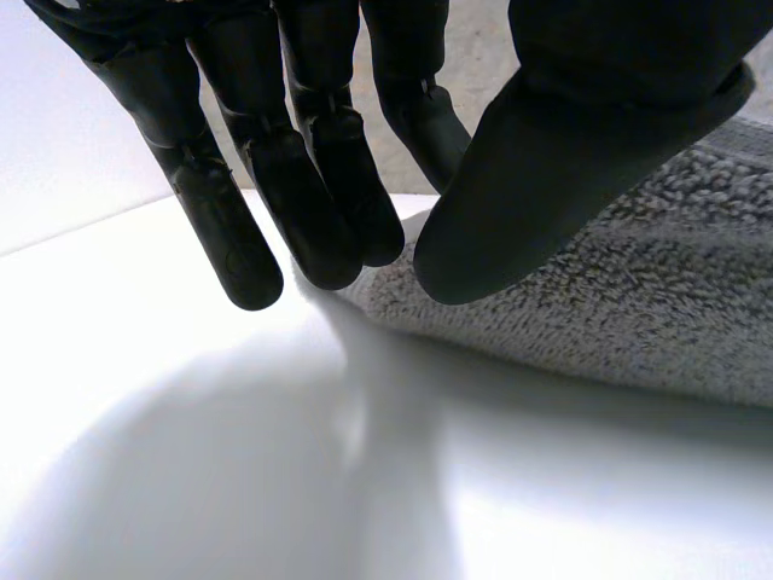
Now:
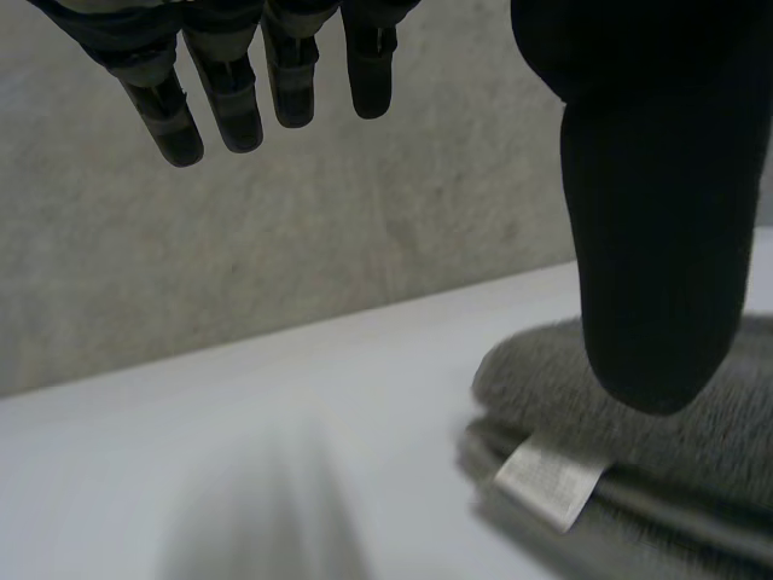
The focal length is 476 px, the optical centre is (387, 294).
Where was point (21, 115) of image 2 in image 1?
out of view
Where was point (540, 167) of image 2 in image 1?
out of view
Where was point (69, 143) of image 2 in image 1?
out of view
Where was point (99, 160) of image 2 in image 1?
out of view
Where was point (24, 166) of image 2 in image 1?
out of view
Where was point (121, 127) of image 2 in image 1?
out of view
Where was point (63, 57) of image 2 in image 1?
out of view
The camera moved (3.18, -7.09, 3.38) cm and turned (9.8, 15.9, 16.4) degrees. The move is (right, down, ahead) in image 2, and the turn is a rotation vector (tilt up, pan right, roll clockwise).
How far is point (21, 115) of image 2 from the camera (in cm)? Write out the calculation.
In image 1: out of view, so can't triangulate
Depth by eye ≈ 53.3 cm
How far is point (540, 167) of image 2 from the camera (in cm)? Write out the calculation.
In image 1: out of view, so can't triangulate
Depth by eye ≈ 75.0 cm
